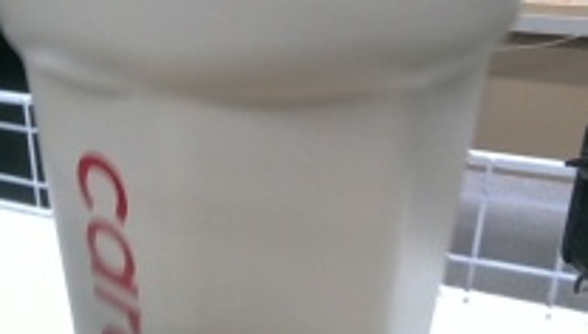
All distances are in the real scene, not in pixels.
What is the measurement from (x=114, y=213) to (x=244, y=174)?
23mm

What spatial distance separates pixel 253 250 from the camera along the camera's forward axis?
8.9cm

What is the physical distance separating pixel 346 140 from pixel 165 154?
0.024 m

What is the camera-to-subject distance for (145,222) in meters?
0.090

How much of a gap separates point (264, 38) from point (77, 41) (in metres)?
0.025

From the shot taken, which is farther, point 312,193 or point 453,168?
point 453,168

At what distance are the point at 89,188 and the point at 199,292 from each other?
23 mm

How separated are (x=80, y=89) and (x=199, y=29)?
0.072 feet

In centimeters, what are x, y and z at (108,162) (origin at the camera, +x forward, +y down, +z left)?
(8.7, -0.1, 2.7)

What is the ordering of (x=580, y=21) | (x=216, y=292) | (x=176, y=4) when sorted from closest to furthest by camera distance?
(x=176, y=4)
(x=216, y=292)
(x=580, y=21)

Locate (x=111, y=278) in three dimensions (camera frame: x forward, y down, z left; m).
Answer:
(0.099, 0.018, 0.030)

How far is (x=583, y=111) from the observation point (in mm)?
1470

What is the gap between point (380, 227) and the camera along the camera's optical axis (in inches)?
3.64

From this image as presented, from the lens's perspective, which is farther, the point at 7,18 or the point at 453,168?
the point at 453,168

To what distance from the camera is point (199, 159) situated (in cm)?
8.3

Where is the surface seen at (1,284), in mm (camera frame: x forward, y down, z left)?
(212, 42, 104)

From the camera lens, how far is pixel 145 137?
0.082 meters

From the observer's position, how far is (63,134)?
0.090 meters

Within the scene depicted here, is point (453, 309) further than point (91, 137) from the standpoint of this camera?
Yes

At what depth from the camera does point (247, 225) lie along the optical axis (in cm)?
8.7

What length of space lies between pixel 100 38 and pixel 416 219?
0.054 m

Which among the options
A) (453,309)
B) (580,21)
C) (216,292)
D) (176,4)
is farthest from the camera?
(580,21)

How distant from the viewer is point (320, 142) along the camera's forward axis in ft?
0.271
